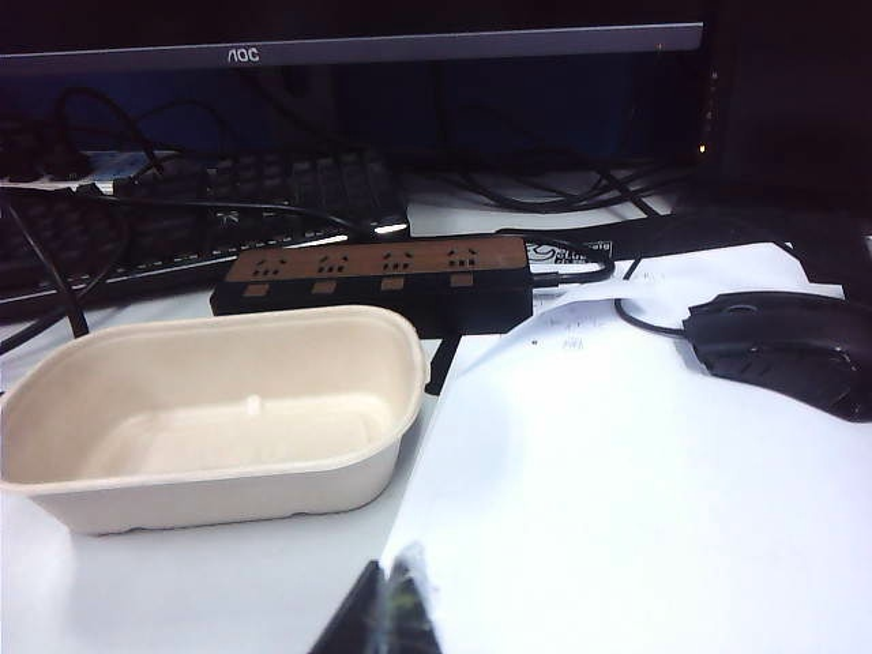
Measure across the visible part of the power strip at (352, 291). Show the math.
True span ≈ 19.3 cm
Endpoints: (211, 299), (532, 283)
Span in pixels = √((532 - 211)² + (299 - 283)²) = 321 px
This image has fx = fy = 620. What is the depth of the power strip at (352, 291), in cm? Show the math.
Distance from the camera = focal length × true span / span in pixels = 620 × 19.3 / 321 = 37.3 cm
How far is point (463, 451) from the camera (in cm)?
29.5
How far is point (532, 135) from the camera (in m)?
0.600
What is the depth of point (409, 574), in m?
0.243
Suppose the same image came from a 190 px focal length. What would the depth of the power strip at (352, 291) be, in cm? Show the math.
Distance from the camera = focal length × true span / span in pixels = 190 × 19.3 / 321 = 11.4 cm
